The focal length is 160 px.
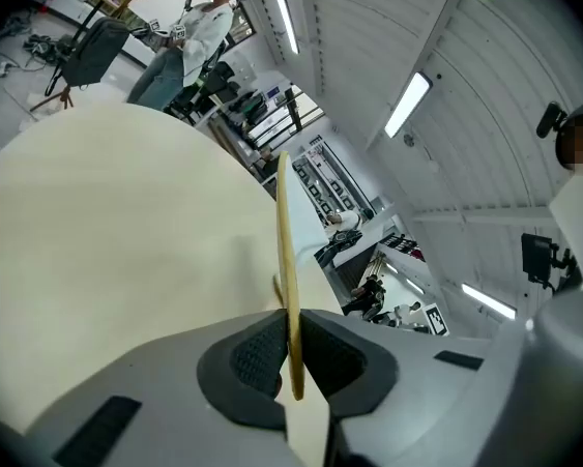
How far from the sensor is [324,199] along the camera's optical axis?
10.711ft

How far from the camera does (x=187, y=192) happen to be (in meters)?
0.248

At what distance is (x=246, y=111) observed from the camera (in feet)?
13.848

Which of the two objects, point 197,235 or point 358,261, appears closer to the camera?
point 197,235

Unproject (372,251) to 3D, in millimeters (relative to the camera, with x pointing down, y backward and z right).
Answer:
(703, -5834, 3218)

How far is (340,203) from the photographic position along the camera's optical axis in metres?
3.178

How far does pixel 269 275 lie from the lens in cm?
33.4

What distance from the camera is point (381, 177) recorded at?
10.846ft

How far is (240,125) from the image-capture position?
5.072 m

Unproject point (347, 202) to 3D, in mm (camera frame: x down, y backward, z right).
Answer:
(-652, -3148, 1168)

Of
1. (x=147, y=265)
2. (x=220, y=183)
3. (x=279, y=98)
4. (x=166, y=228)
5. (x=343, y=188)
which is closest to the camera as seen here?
(x=147, y=265)

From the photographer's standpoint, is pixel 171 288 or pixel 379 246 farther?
pixel 379 246

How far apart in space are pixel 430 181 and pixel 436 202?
1.441 feet

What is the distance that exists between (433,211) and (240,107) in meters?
5.814

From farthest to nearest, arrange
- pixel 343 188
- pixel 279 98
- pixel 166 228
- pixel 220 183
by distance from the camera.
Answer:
pixel 279 98 > pixel 343 188 > pixel 220 183 > pixel 166 228

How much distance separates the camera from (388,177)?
3.270 m

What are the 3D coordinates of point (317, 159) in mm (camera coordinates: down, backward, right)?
(-1655, -3314, 579)

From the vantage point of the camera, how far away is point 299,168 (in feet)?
10.900

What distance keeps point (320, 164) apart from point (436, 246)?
341.5cm

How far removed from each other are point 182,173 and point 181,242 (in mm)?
167

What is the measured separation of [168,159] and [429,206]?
12.662 ft

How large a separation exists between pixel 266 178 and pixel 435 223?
12.472ft

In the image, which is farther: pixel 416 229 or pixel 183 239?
pixel 416 229
